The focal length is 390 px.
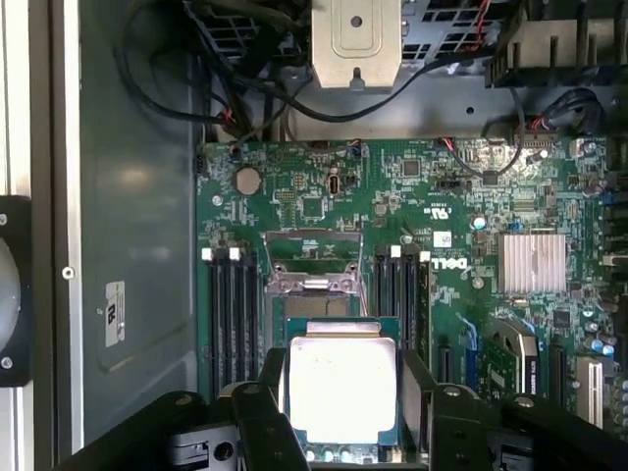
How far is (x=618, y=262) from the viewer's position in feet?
0.909

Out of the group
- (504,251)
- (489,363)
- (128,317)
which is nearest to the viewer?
(128,317)

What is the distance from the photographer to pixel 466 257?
0.287 metres

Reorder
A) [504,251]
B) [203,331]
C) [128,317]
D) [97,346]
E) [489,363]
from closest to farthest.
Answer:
[97,346] < [128,317] < [489,363] < [504,251] < [203,331]

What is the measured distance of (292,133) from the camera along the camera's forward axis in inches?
12.08

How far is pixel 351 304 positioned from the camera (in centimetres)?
28.6

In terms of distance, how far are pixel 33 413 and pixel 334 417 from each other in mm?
114

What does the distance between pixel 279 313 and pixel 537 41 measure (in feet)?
0.779

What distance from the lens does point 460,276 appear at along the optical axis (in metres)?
0.287

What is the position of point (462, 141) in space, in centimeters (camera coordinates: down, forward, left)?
(-7.3, 28.7, -11.1)

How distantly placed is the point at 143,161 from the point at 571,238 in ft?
0.975

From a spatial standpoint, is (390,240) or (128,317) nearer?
(128,317)

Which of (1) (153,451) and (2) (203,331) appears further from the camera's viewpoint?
(2) (203,331)

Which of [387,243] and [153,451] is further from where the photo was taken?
[387,243]

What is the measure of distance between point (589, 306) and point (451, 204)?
12.7cm

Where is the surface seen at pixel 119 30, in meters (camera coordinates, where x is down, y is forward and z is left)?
(-0.102, 0.186, 0.095)

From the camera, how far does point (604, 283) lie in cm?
28.2

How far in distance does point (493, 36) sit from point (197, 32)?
0.646 feet

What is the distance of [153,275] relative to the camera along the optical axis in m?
0.230

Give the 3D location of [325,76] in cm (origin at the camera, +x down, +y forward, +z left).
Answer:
(-8.9, 20.8, -0.6)

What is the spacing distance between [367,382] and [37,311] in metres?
0.126

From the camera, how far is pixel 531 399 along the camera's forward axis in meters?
0.098

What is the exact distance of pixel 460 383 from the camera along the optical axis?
28.7 cm
